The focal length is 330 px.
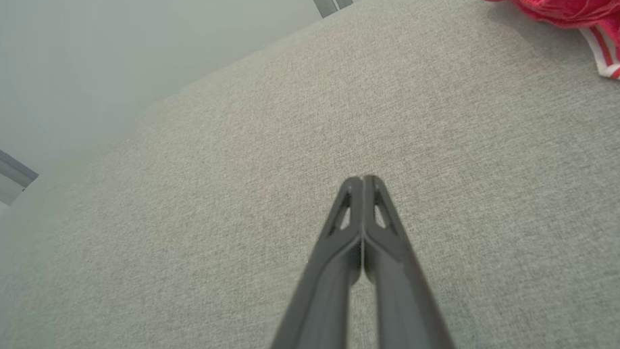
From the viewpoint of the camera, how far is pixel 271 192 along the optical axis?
0.745 feet

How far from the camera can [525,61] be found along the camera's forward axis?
185 mm

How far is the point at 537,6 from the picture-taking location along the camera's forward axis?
15.8 cm

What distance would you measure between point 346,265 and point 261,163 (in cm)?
18.5

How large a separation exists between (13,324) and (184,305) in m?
0.207

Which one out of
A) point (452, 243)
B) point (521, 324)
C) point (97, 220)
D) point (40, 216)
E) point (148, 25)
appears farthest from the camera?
point (148, 25)

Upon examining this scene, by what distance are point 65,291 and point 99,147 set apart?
0.872 feet

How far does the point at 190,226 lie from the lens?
0.250 metres

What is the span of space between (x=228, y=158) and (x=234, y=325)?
0.134 meters

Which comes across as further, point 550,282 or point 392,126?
point 392,126

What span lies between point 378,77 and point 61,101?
915mm

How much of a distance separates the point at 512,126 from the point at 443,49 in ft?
0.305

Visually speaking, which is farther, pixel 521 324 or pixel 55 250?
pixel 55 250

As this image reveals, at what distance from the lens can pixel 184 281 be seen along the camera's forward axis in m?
0.223

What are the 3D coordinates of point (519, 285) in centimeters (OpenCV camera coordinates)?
(8.5, 4.6, 12.8)

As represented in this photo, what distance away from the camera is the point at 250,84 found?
0.355 meters

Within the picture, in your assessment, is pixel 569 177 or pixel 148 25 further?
pixel 148 25

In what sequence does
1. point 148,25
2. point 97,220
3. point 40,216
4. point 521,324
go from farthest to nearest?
point 148,25 → point 40,216 → point 97,220 → point 521,324

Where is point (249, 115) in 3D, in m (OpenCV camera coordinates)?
(-0.054, -0.053, 0.307)

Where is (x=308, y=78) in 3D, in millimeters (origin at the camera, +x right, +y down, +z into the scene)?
(-1, -87, 298)

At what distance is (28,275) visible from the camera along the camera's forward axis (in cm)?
34.5

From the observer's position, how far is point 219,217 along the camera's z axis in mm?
240

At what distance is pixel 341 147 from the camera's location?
21.8 centimetres
